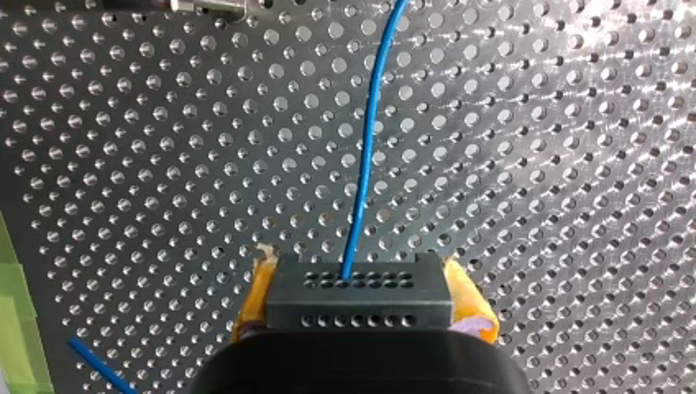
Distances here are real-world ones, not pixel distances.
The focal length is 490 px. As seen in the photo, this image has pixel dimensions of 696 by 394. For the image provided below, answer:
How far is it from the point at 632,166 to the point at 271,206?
234 millimetres

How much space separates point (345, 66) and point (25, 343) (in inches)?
13.07

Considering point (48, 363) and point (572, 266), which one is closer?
point (572, 266)

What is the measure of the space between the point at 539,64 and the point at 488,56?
0.031 meters

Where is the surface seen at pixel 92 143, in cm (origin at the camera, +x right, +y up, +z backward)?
(-17.3, 4.5, -33.3)

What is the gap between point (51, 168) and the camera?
34.2 cm

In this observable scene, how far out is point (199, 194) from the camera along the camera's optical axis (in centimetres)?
34.0

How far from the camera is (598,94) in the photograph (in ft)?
0.984

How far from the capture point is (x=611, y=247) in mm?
330

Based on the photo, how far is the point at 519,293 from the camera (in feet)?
1.135

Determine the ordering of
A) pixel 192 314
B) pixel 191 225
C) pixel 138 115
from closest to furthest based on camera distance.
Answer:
pixel 138 115 → pixel 191 225 → pixel 192 314

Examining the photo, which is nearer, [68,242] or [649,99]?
[649,99]

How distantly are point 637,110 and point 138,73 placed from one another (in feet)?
1.019

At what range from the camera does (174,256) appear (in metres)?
0.357

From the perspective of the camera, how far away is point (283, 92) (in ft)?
1.028

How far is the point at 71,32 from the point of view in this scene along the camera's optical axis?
311mm

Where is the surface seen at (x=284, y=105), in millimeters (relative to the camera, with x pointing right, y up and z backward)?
(-42, 68, -318)

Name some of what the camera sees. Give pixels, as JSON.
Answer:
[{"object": "connector", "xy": [358, 297]}, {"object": "blue cable", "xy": [366, 140]}]
